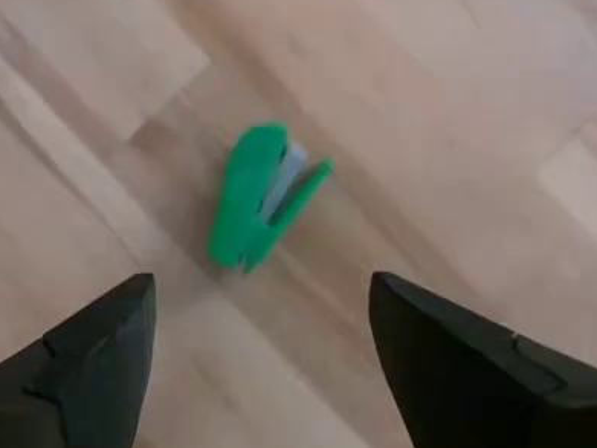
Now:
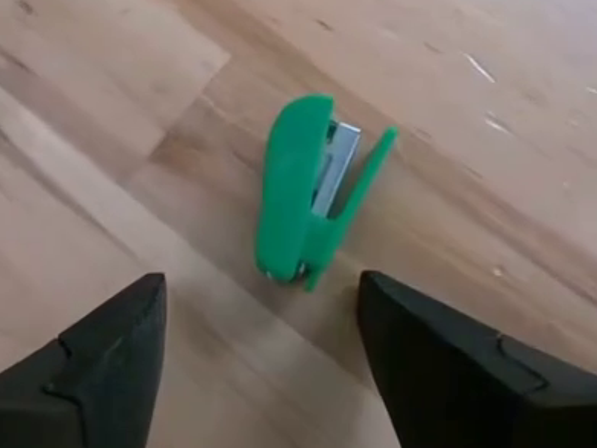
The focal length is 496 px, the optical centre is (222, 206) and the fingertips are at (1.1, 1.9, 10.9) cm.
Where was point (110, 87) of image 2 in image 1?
[101, 72]
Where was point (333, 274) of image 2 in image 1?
[267, 263]
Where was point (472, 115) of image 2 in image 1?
[405, 150]
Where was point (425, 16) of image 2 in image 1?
[380, 58]
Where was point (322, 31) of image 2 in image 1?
[294, 53]
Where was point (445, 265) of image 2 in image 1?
[351, 266]
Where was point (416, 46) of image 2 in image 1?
[370, 81]
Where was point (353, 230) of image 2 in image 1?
[287, 230]
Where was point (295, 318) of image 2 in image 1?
[231, 291]
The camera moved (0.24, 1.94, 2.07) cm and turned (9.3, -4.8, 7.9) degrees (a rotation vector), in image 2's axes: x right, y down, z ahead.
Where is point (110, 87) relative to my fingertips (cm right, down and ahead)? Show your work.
In image 1: (101, 72)
Lens distortion: small
With the camera's turn undone = (101, 72) rotated by (-9.3, 4.8, -7.9) degrees = (136, 171)
Shift in y = 171 - 87 = 84 px
Pixels from centre = 171 - 206 = -35 px
Depth = (focal length * move down - pixels from centre * move ahead) / shift = (496 * 1.94 - (-35) * 2.07) / 84 = (962.24 - (-72.45)) / 84 = 1034.69 / 84 = 12.3 cm
Right of the camera = (x - centre x) * depth / focal length = (110 - 222) * 12.3 / 496 = -2.8 cm
Down from the camera = (y - centre y) * depth / focal length = (87 - 206) * 12.3 / 496 = -3.0 cm
Offset = (right, down, depth) - fingertips = (-2.8, -3.0, 12.3) - (1.1, 1.9, 10.9) = (-3.9, -4.9, 1.4) cm
Would closing now pinch that exact spot? no
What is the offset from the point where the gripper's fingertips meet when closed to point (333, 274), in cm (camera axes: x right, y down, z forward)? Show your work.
In image 1: (267, 263)
Lens distortion: small
With the camera's turn undone = (267, 263) rotated by (-9.3, 4.8, -7.9) degrees = (325, 338)
Shift in y = 338 - 274 = 64 px
Pixels from centre = 338 - 206 = 132 px
Depth = (focal length * move down - pixels from centre * move ahead) / shift = (496 * 1.94 - 132 * 2.07) / 64 = (962.24 - 273.24) / 64 = 689 / 64 = 10.8 cm
Right of the camera = (x - centre x) * depth / focal length = (333 - 222) * 10.8 / 496 = 2.4 cm
Down from the camera = (y - centre y) * depth / focal length = (274 - 206) * 10.8 / 496 = 1.5 cm
Offset = (right, down, depth) - fingertips = (2.4, 1.5, 10.8) - (1.1, 1.9, 10.9) = (1.3, -0.4, -0.1) cm
Would closing now pinch that exact spot? yes
